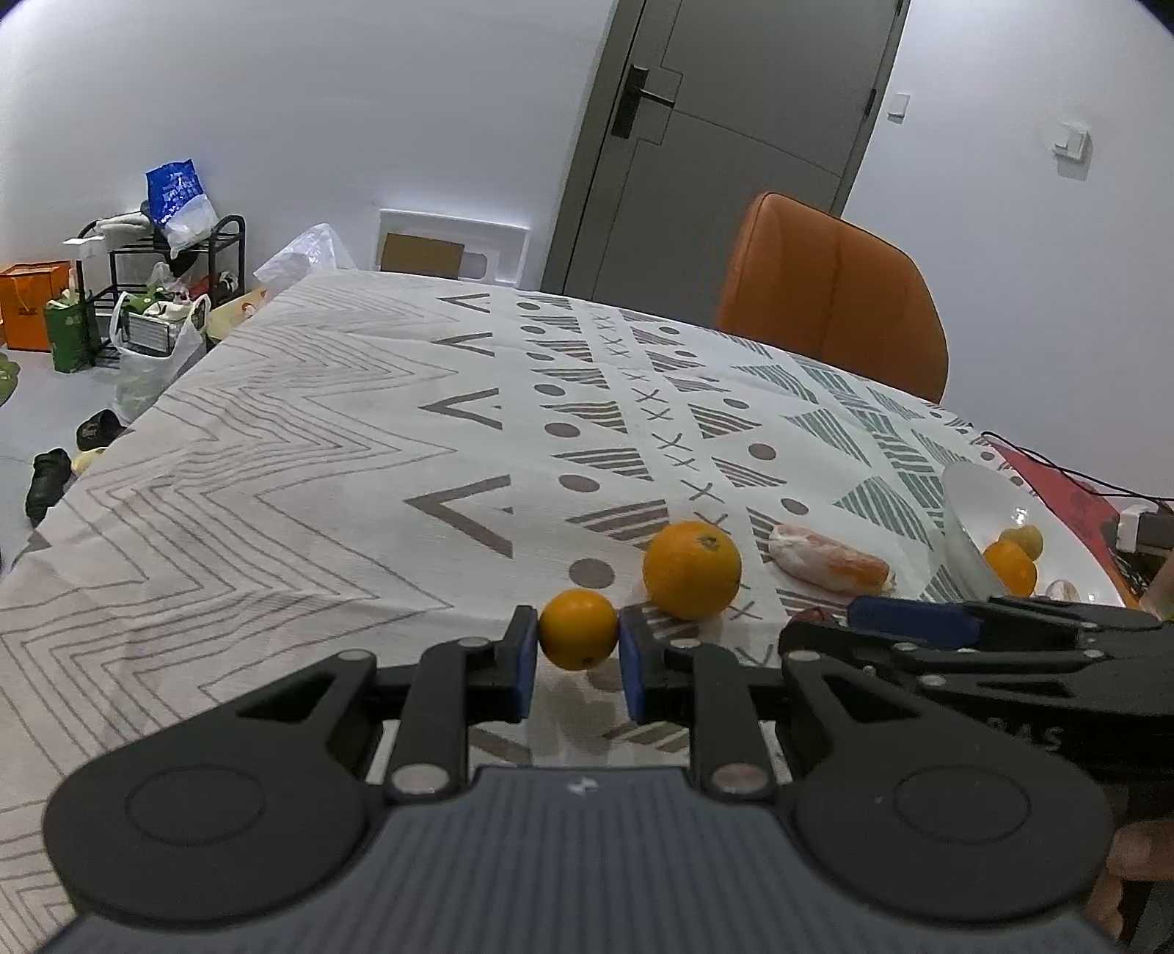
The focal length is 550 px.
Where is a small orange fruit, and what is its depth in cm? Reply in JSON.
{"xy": [690, 561], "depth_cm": 19.5}
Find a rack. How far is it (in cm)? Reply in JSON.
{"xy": [210, 243], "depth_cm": 119.8}
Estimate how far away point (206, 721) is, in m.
0.060
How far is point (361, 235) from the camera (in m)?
1.461
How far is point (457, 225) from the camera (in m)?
1.465
